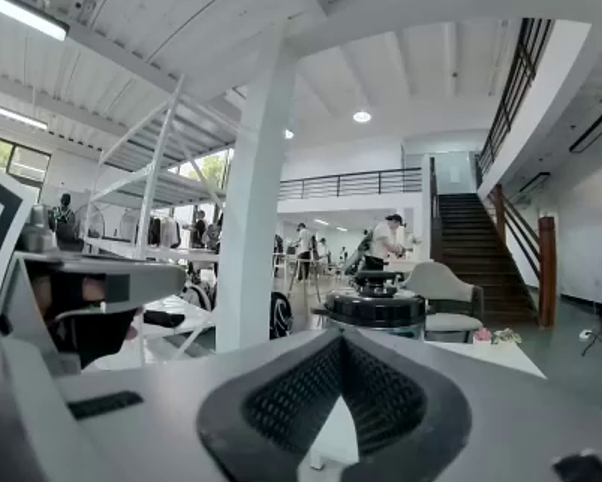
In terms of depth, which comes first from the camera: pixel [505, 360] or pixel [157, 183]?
pixel [505, 360]
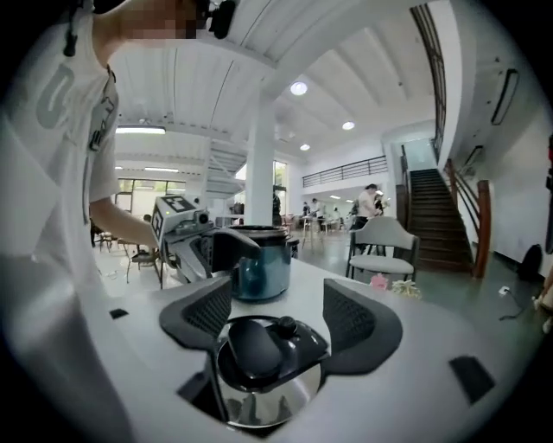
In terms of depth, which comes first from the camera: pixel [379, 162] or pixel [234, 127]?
pixel [234, 127]
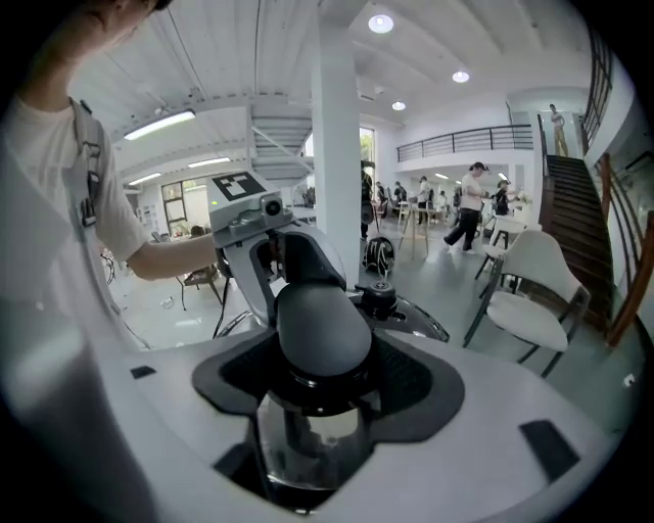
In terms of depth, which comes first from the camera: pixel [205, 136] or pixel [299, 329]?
pixel [299, 329]
